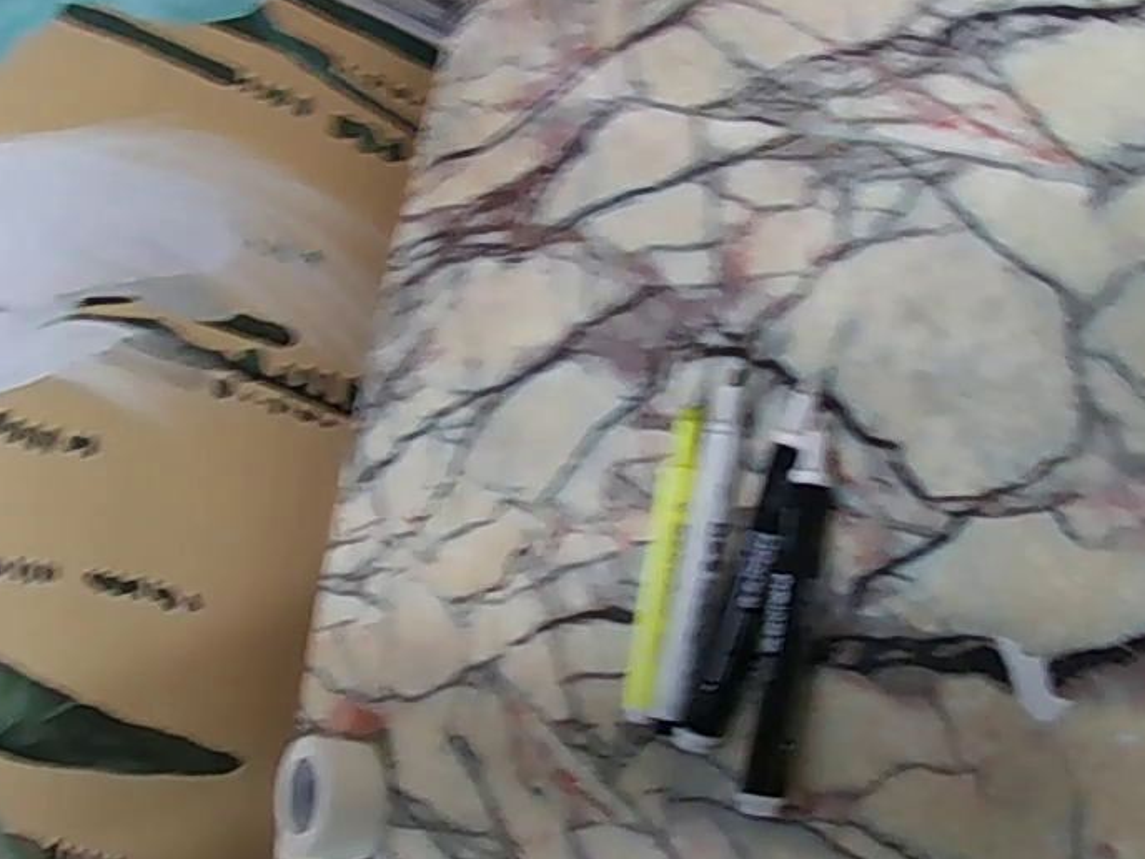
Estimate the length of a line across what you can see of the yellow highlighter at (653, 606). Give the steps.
Real size: about 12.2 cm
Opposite edges: (634, 721), (688, 407)
Apparent size = sqrt((688 - 634)^2 + (721 - 407)^2) = 319 px
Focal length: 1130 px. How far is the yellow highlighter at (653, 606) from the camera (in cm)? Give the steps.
Distance = focal length * real size / apparent size = 1130 * 12.2 / 319 = 43.2 cm
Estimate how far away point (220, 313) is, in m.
0.738
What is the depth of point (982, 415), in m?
0.337
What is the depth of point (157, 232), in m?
0.711
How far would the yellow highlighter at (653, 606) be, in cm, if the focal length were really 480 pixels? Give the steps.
Distance = focal length * real size / apparent size = 480 * 12.2 / 319 = 18.4 cm
